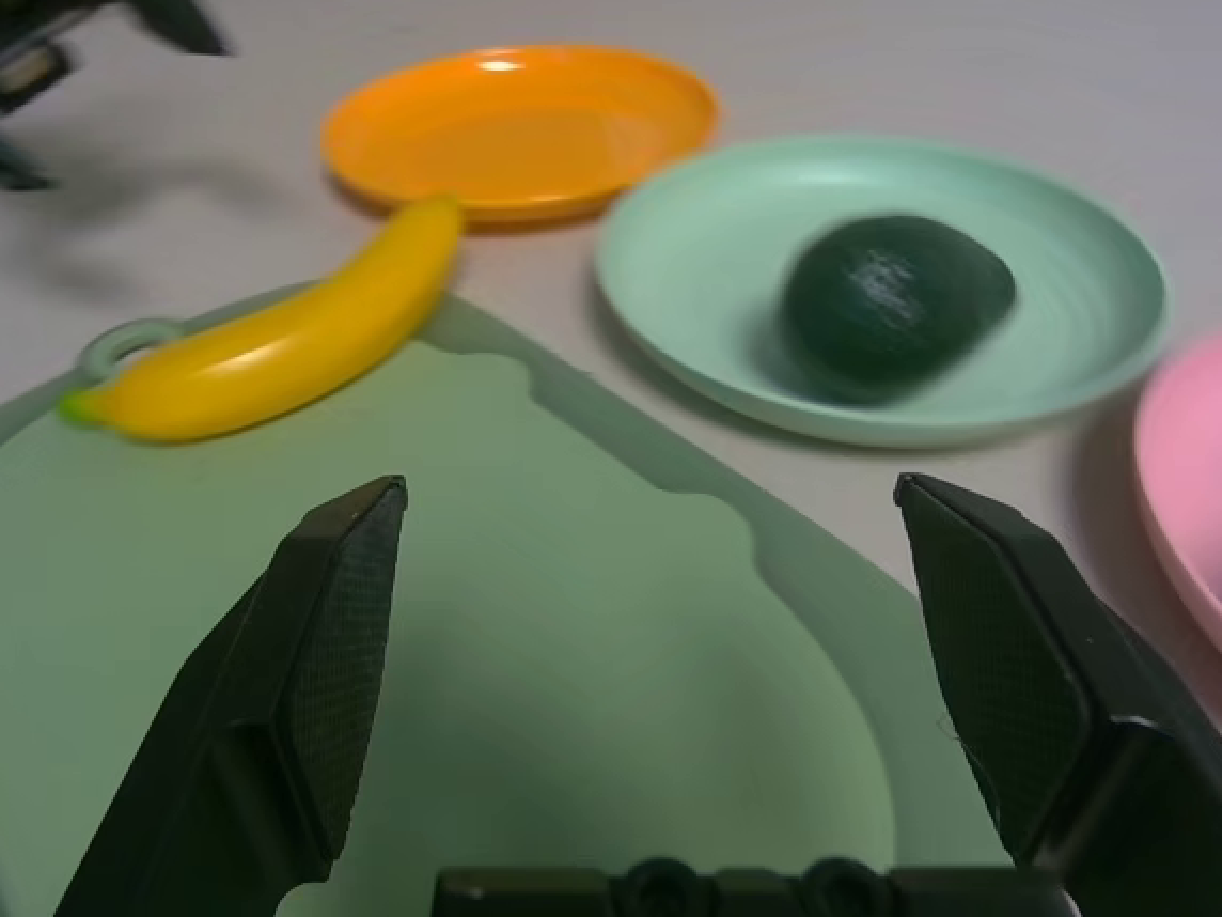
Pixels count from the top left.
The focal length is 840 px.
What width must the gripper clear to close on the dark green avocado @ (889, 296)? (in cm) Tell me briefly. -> For the dark green avocado @ (889, 296), the width is 5.9cm.
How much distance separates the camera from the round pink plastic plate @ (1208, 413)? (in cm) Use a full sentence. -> In camera coordinates, the round pink plastic plate @ (1208, 413) has a depth of 24.3cm.
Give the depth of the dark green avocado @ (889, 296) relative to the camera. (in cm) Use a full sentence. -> The z-distance from the camera to the dark green avocado @ (889, 296) is 23.9cm.
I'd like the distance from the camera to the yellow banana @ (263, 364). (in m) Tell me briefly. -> The yellow banana @ (263, 364) lies at roughly 0.261m from the camera.
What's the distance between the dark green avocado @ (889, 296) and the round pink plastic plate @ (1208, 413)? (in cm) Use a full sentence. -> Measured in 3D, the distance from the dark green avocado @ (889, 296) to the round pink plastic plate @ (1208, 413) is 10.1cm.
